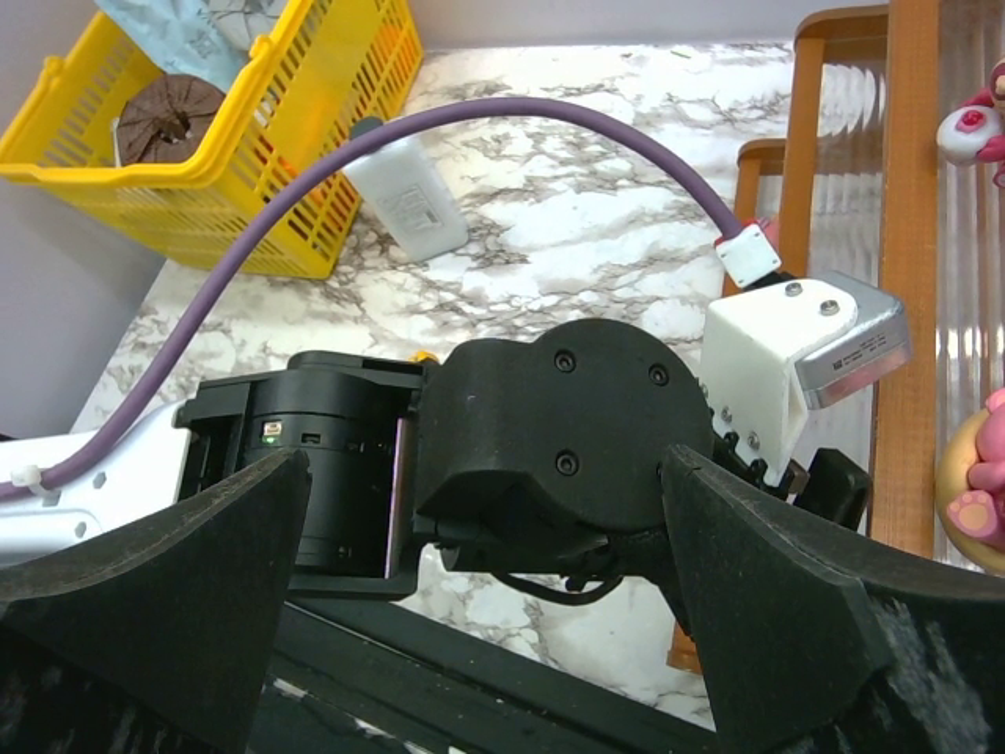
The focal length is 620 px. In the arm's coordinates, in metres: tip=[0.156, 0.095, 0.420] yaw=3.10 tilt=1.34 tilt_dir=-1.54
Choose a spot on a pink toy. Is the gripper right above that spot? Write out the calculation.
Pink toy: pixel (979, 509)
Where the gripper would land: (481, 461)
Offset right in the picture ≈ 0.133 m
Offset up in the picture ≈ 0.000 m
Picture right, in the arm's axes = (cos(yaw), sin(yaw)) = (cos(3.10), sin(3.10)) = (-0.999, 0.042)
Picture up, in the arm's axes = (-sin(yaw), cos(yaw)) = (-0.042, -0.999)
Move = offset right × picture right + offset up × picture up = 0.133 × (-0.999, 0.042) + 0.000 × (-0.042, -0.999) = (-0.133, 0.006) m
Target = tip + move = (0.156, 0.095) + (-0.133, 0.006) = (0.023, 0.101) m
Length of the move = √((-0.133)² + 0.006²) = 0.133 m
Lined up (within 0.02 m)? 0.133 ≥ 0.02, so no
